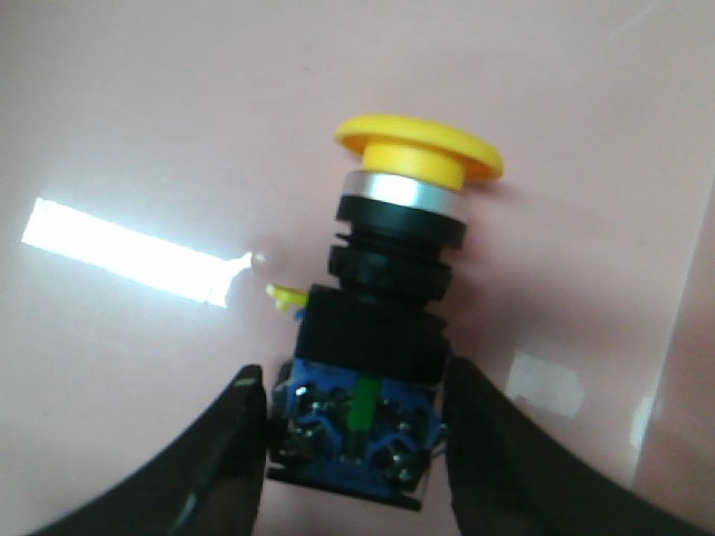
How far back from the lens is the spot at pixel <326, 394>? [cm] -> 11.0 centimetres
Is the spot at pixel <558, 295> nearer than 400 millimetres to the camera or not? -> yes
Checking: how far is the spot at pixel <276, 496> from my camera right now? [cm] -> 14.0 centimetres
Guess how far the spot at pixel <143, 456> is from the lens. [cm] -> 13.6 centimetres
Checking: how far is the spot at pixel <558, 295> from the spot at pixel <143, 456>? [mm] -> 115 millimetres
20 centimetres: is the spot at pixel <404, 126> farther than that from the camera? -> no
